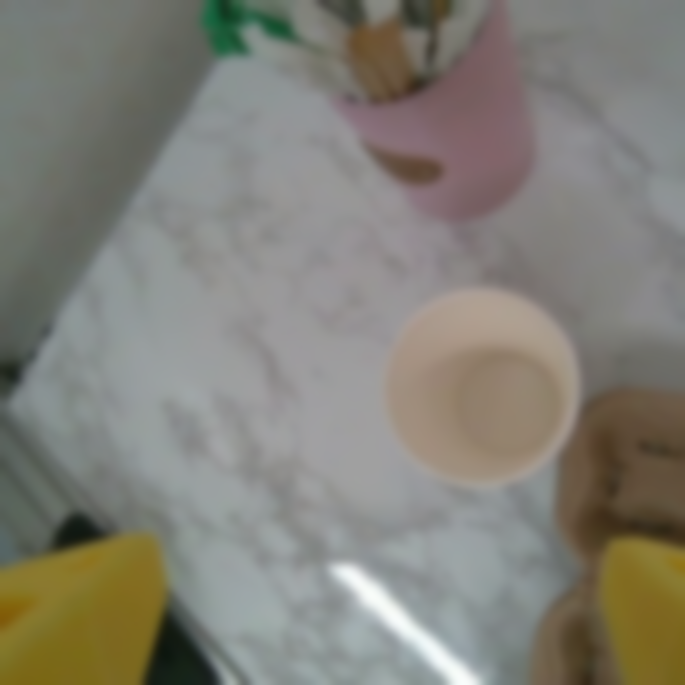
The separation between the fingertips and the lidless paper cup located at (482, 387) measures 28.8 centimeters.
